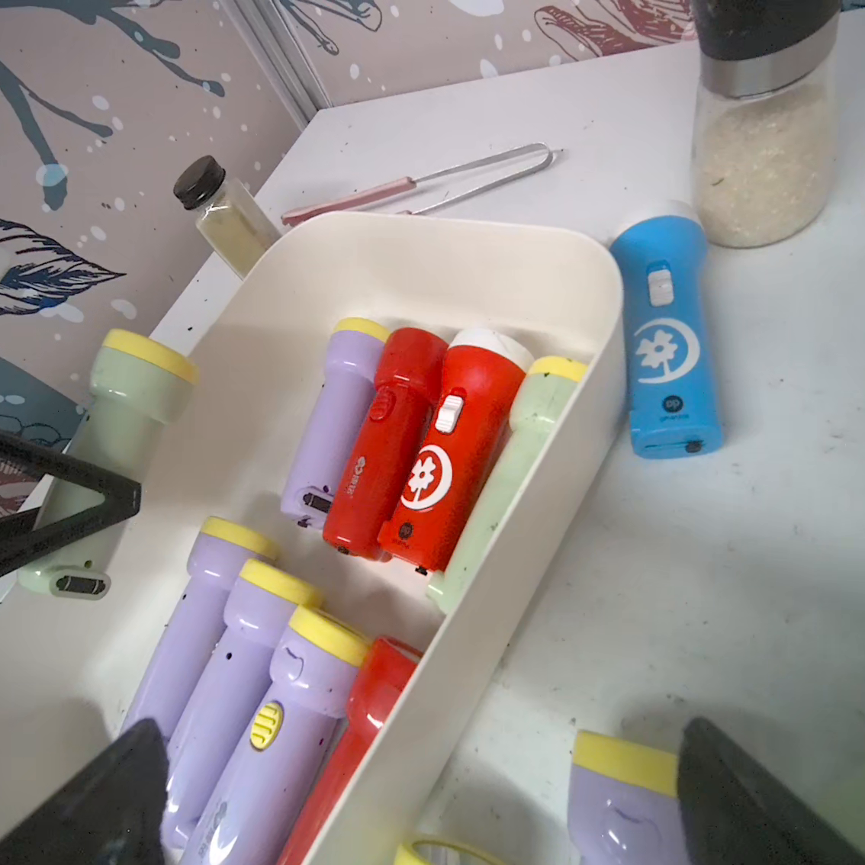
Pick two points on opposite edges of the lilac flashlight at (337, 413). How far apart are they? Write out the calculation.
Physical span ≈ 12.1 cm
Edge pixels: (303, 526), (366, 320)
Apparent span = √((366 − 303)² + (526 − 320)²) = 215 px
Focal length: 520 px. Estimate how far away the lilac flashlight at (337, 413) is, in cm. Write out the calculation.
Distance = focal length × physical span ÷ apparent span = 520 × 12.1 ÷ 215 = 29.3 cm
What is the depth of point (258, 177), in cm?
66.5
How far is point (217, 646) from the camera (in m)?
0.26
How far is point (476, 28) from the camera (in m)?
0.50
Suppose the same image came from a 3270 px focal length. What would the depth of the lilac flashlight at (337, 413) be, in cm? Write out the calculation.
Distance = focal length × physical span ÷ apparent span = 3270 × 12.1 ÷ 215 = 184.0 cm
